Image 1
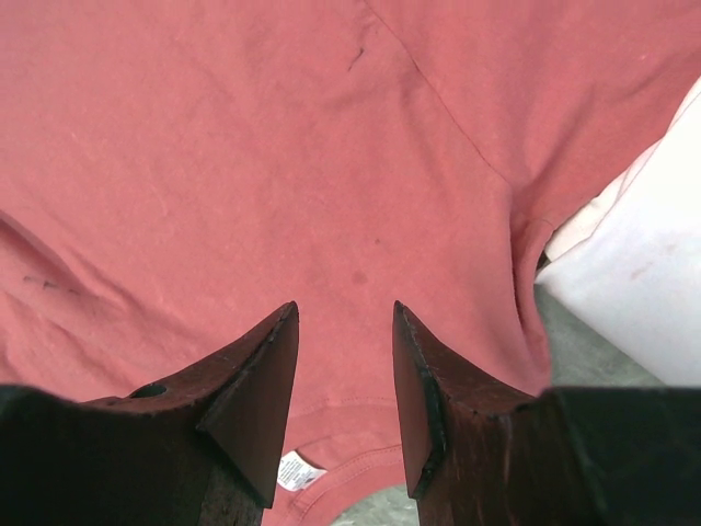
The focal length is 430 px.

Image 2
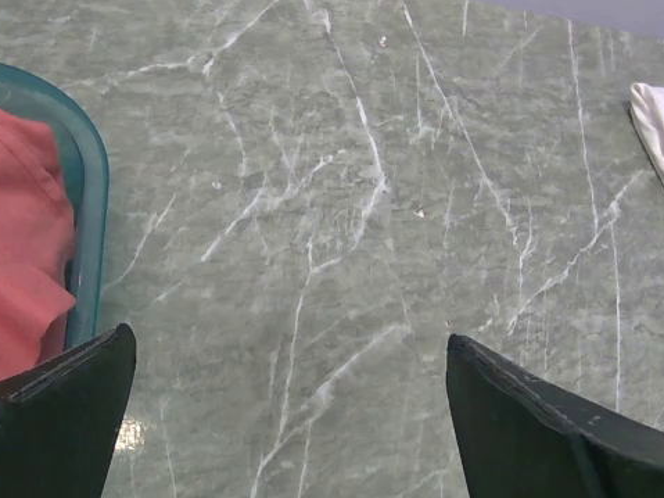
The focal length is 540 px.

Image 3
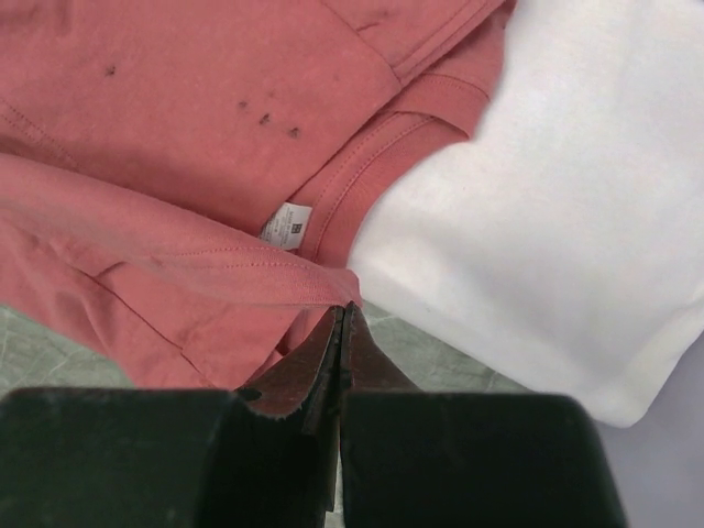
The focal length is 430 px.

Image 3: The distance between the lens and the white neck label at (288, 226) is 0.218 metres.
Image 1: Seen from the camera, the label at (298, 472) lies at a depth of 0.286 metres.
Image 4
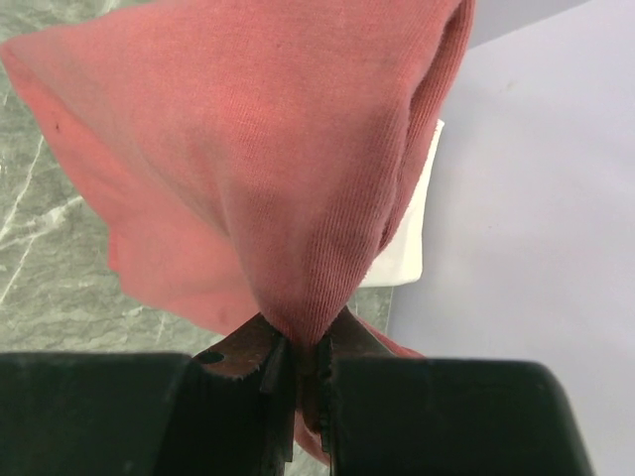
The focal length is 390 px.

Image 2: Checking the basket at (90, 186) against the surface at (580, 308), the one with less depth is the basket at (90, 186).
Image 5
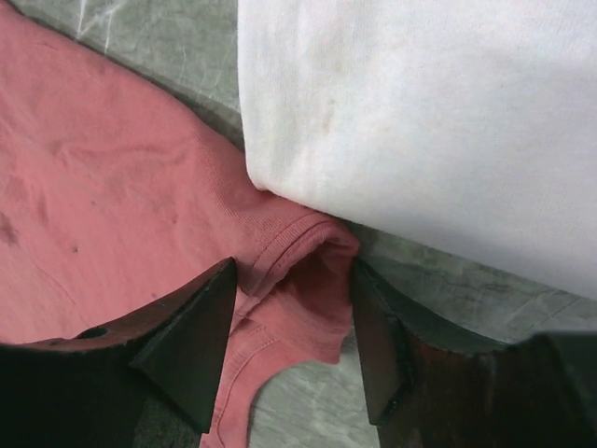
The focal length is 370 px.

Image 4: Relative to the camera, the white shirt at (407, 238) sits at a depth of 0.477 metres.
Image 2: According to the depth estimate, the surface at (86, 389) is 0.115 metres from the camera.
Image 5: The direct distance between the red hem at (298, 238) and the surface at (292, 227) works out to 0.005 metres.
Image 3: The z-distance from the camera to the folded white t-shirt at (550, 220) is 0.233 metres.
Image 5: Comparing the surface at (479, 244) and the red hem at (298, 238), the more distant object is the red hem at (298, 238).
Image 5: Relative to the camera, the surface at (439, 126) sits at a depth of 0.086 metres.
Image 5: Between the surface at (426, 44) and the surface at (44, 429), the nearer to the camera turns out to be the surface at (44, 429).
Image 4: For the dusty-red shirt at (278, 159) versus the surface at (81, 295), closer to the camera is the dusty-red shirt at (278, 159).
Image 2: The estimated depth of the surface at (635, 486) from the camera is 0.062 metres.
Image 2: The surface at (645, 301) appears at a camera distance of 0.528 metres.
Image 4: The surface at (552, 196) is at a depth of 0.374 metres.
